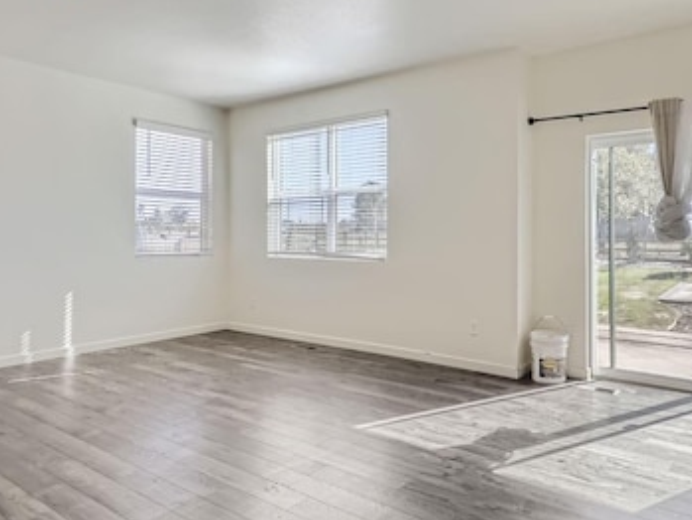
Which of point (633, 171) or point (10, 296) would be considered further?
point (10, 296)

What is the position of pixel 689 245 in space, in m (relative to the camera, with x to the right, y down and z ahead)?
(2.46, -0.11, 3.56)

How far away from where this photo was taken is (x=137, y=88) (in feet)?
19.5

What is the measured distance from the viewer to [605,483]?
7.82 feet

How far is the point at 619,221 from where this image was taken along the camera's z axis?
3933mm

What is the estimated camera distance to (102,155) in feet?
18.8

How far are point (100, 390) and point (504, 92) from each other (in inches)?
150

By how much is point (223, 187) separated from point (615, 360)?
4.79 meters

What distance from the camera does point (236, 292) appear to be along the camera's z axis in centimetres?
687

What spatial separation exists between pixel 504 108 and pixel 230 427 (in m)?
3.07

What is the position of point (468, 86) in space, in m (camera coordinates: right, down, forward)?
(1.05, -1.47, 4.47)

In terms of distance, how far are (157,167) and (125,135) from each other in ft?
1.48

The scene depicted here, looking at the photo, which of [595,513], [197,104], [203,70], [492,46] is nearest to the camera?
[595,513]

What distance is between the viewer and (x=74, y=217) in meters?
5.60

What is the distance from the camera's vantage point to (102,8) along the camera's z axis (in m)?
3.86

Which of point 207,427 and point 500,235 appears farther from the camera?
point 500,235

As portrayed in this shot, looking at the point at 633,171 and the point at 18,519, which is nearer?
the point at 18,519

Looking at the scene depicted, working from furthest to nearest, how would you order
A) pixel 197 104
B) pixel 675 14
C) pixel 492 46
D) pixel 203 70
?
pixel 197 104 > pixel 203 70 > pixel 492 46 > pixel 675 14

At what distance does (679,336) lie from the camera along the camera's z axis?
3659 mm

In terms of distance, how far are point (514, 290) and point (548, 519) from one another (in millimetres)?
2328

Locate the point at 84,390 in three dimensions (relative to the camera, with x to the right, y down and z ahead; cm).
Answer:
(-186, 94, 441)

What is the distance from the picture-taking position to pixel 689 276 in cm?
357

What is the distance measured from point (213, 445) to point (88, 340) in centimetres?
310
